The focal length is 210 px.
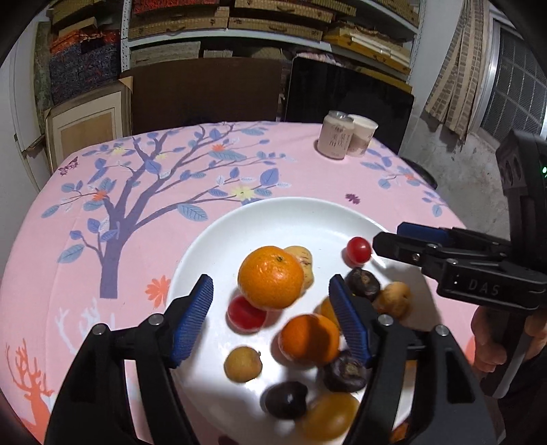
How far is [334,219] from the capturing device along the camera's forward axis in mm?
243

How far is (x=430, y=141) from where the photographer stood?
1.136 metres

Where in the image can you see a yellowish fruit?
(304, 260)

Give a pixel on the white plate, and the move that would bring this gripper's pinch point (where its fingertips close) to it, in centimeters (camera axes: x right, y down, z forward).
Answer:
[294, 219], offset (2.8, -4.2, 10.7)

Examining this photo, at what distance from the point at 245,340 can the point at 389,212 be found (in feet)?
0.969

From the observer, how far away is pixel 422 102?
1.081 meters

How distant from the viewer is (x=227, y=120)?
3.495 feet

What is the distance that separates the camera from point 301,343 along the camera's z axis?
12.2cm

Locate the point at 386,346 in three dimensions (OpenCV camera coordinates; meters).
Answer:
(0.041, 0.043, 0.057)

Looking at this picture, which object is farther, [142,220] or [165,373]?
[142,220]

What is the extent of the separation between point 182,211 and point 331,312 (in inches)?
8.07

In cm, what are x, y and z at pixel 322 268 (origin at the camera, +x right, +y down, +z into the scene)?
(5.4, 4.5, 21.4)

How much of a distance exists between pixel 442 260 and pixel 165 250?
0.804 ft

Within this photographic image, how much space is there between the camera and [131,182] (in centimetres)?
27.3

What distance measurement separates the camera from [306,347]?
0.121 meters

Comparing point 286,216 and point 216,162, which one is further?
point 216,162

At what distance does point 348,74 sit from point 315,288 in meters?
1.255

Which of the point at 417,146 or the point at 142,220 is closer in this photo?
the point at 142,220

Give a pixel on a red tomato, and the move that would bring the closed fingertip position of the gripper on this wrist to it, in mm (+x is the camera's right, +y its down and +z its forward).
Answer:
(246, 312), offset (-17, 29, 15)

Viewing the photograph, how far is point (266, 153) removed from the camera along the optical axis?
0.375 meters
